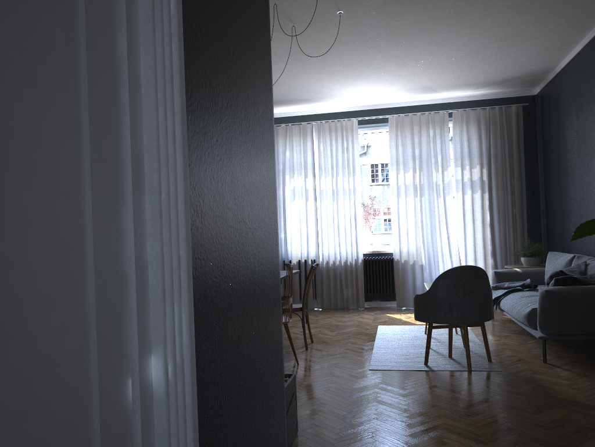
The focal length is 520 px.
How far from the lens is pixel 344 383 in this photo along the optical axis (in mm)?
3758

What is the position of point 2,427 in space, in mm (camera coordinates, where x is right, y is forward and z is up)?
(-404, 704, -267)

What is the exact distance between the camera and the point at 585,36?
5.25m

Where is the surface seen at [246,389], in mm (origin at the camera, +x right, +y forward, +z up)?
(-169, 1691, -516)

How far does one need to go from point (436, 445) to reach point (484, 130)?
5602mm

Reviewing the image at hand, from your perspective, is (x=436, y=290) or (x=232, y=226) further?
(x=436, y=290)

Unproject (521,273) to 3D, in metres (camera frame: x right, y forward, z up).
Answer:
(2.61, 6.01, -0.49)

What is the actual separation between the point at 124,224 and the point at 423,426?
2.38 meters

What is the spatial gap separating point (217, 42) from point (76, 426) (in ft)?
3.73

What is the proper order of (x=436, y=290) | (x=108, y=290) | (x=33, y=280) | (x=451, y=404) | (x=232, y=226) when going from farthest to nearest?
(x=436, y=290) > (x=451, y=404) > (x=232, y=226) > (x=108, y=290) > (x=33, y=280)

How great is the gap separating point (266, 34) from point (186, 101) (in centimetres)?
104

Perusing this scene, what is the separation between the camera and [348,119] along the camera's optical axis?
7570mm

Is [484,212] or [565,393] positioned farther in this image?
[484,212]

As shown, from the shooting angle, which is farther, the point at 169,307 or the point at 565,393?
the point at 565,393

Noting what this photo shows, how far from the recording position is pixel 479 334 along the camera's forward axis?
5328mm

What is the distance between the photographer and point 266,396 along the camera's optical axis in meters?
1.94

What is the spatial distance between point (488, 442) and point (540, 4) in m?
3.72

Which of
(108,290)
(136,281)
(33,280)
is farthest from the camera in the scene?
(136,281)

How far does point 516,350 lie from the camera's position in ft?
14.9

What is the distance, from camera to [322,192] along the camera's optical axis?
25.0 ft

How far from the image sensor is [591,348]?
4.50m

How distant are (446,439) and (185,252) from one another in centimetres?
213

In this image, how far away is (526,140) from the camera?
728 cm
